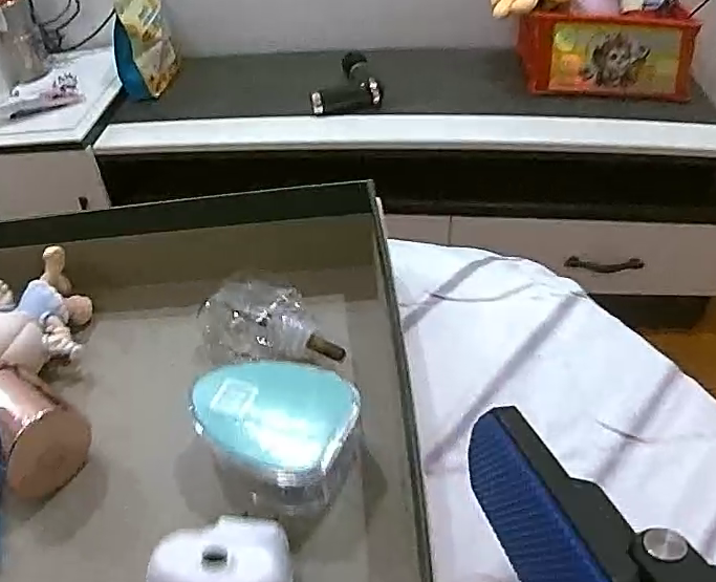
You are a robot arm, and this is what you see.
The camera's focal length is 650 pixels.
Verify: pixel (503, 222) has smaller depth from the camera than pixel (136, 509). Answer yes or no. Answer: no
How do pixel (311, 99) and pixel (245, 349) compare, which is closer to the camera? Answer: Pixel (245, 349) is closer to the camera.
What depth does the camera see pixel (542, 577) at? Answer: Estimated at 9 cm.
